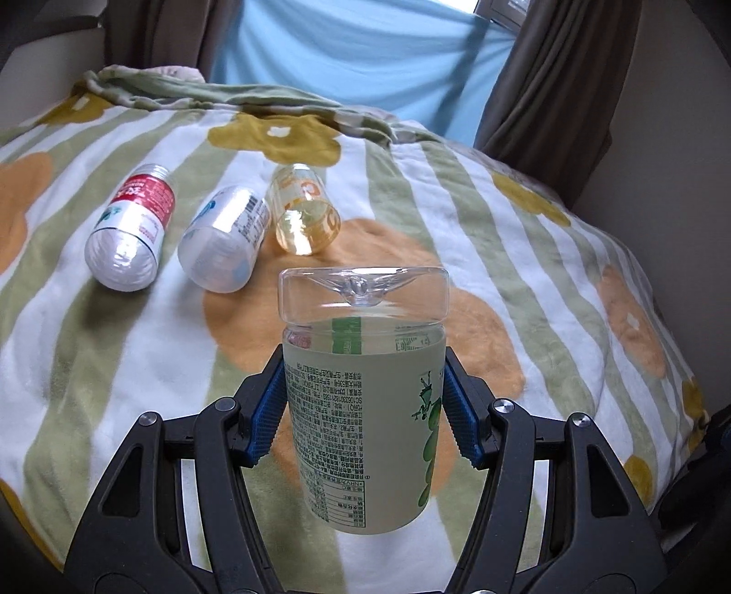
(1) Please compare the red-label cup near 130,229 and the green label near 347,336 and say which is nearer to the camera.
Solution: the green label
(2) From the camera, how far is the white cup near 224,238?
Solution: Somewhere near 17.4 centimetres.
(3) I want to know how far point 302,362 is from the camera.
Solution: 8.5 centimetres or so.
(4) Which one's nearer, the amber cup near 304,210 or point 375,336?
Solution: Closer: point 375,336
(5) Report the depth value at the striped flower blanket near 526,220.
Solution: Depth: 46.3 centimetres.
